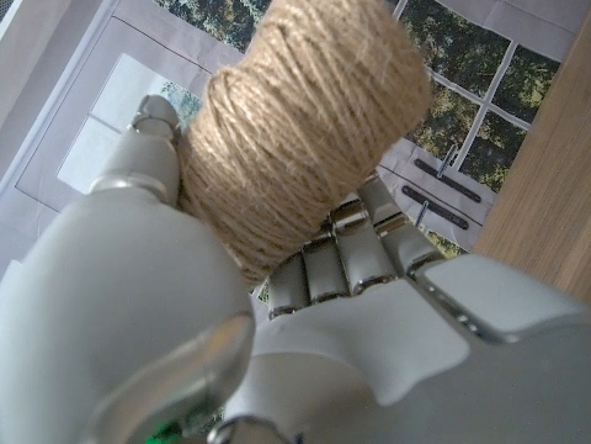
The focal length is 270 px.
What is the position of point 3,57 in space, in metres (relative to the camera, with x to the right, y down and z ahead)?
(-0.515, -0.266, 0.458)

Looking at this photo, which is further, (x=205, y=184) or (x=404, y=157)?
(x=404, y=157)

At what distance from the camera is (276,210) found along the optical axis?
0.311 ft

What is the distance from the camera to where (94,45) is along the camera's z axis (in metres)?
0.479

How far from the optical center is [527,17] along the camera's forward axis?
1.655ft

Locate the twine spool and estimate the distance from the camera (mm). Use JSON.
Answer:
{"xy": [304, 117], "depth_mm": 85}

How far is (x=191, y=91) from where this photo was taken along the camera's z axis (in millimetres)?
479

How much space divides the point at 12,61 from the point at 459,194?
2.643ft

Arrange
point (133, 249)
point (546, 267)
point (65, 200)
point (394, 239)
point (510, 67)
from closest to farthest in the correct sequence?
point (133, 249) → point (394, 239) → point (546, 267) → point (65, 200) → point (510, 67)

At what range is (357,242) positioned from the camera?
106 mm

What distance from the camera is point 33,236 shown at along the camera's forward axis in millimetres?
443

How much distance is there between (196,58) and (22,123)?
1.075ft

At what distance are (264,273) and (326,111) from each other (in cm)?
5.9

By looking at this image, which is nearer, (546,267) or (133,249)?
(133,249)

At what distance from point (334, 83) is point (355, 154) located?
0.86 inches

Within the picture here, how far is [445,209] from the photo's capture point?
47.2 cm

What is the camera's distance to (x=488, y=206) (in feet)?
1.571

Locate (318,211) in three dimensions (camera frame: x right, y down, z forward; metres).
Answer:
(0.008, -0.003, 0.101)
